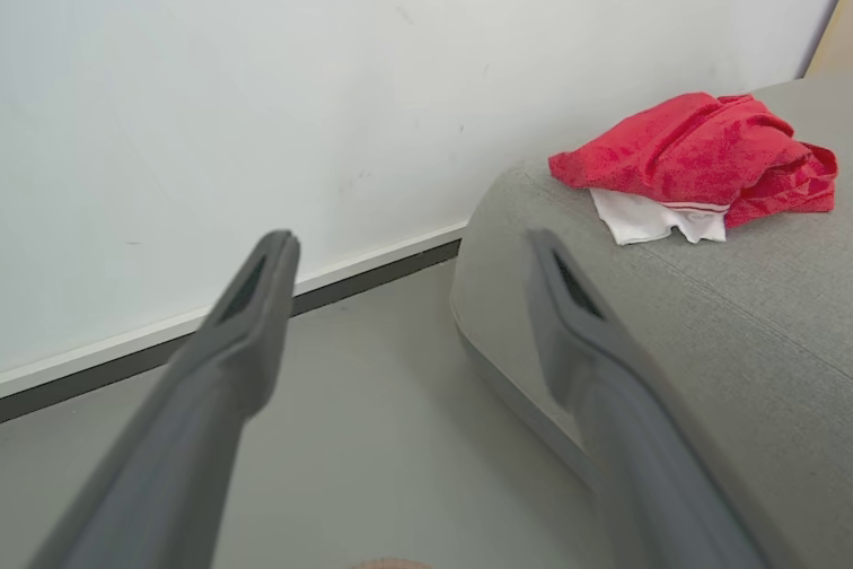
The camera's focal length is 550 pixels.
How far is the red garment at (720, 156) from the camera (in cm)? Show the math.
Actual size ≈ 20.4 cm
Edge pixels: (613, 128), (834, 187)
Size in pixels = √((834 - 613)² + (187 - 128)²) = 229 px
Depth = focal length × actual size / size in pixels = 550 × 20.4 / 229 = 49.0 cm
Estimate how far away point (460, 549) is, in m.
0.564
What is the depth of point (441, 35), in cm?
74.0
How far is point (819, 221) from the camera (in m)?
0.486
